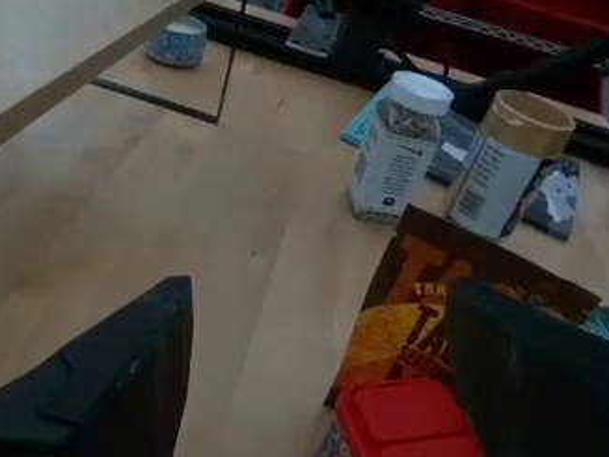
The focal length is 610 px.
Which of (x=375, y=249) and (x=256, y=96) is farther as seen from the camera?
(x=256, y=96)

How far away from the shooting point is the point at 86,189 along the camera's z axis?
400 mm

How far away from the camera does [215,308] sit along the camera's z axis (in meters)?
0.35

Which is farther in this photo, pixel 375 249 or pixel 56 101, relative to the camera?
pixel 375 249

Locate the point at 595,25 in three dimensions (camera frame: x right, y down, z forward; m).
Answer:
(0.866, -0.609, 1.824)

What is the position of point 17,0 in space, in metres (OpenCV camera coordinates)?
(-0.126, -0.100, 0.253)

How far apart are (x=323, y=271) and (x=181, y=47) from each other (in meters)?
0.31

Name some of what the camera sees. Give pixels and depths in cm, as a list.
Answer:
- brown packet (405, 306): 26.4 cm
- red box (412, 448): 20.7 cm

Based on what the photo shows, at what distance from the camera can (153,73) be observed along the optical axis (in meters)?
0.57

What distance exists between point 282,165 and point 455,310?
0.40 metres

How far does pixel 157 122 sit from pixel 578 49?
1.502 ft

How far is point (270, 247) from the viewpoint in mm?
409

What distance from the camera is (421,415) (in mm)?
220

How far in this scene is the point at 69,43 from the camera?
0.760 ft

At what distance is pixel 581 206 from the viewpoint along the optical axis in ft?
1.97

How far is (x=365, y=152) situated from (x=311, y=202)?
57 millimetres

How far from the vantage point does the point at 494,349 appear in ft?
0.30

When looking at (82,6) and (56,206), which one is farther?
(56,206)
